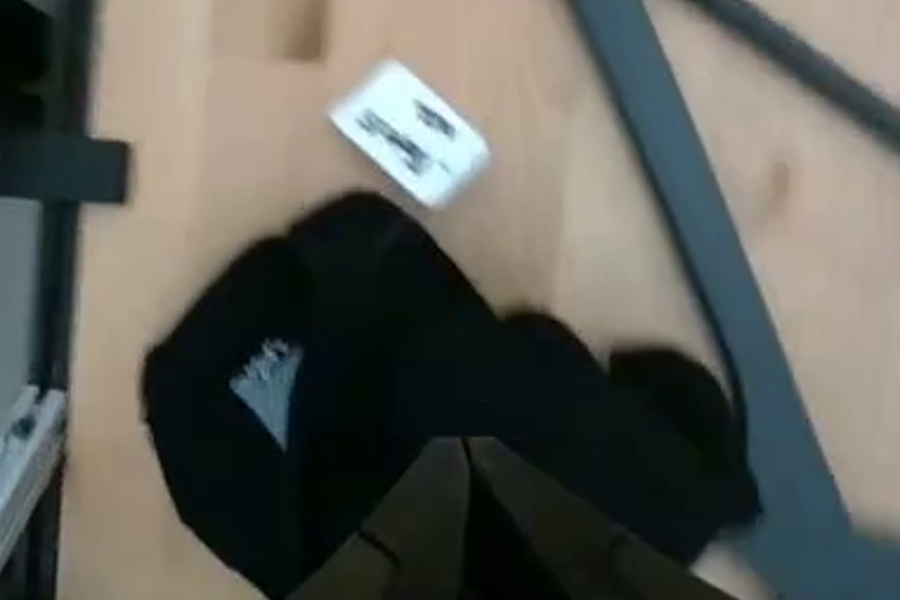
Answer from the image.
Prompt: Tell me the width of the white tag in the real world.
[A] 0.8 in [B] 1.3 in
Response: [B]

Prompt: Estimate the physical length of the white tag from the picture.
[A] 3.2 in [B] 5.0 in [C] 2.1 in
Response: [C]

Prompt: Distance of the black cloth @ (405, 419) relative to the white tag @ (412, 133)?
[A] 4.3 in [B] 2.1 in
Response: [A]

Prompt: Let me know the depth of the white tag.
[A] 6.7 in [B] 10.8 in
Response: [B]

